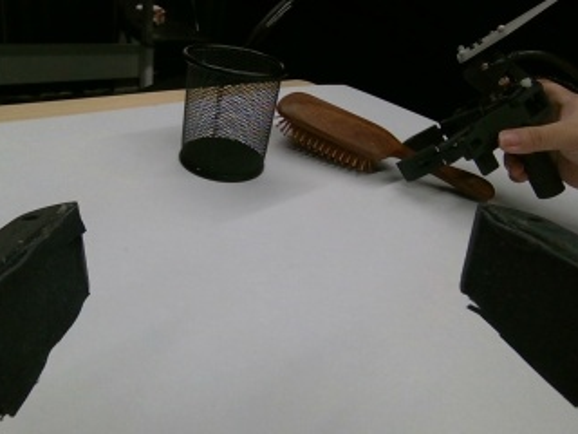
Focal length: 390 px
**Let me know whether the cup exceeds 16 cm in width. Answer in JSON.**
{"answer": false}

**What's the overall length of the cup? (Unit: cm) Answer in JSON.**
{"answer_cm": 12.6}

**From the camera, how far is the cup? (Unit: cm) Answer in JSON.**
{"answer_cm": 30.0}

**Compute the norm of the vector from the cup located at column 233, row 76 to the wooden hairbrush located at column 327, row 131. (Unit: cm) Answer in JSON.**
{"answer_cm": 13.4}

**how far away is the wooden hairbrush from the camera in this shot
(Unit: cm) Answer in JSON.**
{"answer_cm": 39.7}

